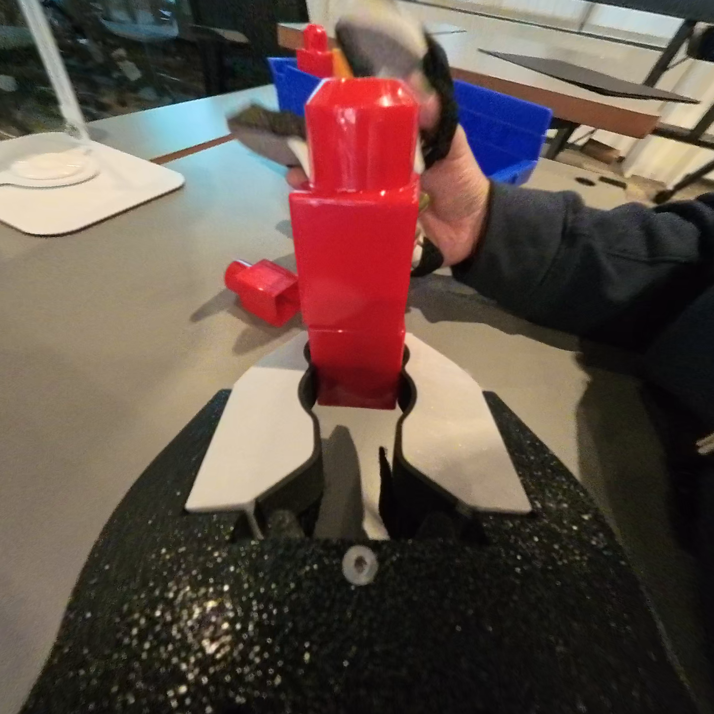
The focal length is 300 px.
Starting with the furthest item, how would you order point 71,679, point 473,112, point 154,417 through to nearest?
point 473,112, point 154,417, point 71,679

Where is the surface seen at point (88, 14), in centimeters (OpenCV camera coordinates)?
(-201.7, -256.9, 224.8)

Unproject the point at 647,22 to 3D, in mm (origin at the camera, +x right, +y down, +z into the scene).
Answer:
(2300, -2648, 2371)

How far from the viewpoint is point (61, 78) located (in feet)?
1.058

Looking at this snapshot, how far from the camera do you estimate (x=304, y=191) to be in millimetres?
72

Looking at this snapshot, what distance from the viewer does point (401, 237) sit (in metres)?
0.075

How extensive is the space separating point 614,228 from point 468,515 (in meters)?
0.267

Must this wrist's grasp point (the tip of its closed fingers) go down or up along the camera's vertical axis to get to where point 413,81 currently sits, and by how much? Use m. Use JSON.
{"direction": "up", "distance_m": 0.131}

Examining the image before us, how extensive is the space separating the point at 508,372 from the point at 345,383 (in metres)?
0.173

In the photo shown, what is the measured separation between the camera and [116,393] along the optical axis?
184 mm

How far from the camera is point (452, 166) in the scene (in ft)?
0.669

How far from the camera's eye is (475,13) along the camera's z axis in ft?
9.003

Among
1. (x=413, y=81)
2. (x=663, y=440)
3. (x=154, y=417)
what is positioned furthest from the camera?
(x=663, y=440)

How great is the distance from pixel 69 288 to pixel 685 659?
16.90 inches

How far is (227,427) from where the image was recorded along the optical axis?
8.0cm

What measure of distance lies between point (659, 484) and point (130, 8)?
3960 mm

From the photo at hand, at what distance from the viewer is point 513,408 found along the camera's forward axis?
0.697 ft

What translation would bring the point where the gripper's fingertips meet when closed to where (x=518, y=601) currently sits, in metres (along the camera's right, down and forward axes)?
(0.024, 0.047, -0.098)

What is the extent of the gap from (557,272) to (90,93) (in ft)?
12.150

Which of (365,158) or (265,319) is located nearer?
(365,158)

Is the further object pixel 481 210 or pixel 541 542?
pixel 481 210

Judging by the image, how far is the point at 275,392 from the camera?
0.303ft

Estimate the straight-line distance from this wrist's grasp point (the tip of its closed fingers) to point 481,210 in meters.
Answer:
0.164

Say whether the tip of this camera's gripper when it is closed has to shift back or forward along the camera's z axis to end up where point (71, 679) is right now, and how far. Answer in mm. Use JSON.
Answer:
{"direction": "back", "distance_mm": 103}

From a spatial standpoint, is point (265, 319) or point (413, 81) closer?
point (413, 81)

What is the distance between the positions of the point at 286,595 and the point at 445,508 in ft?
0.117

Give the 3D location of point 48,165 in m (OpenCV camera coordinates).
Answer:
(-0.332, -0.206, 0.322)
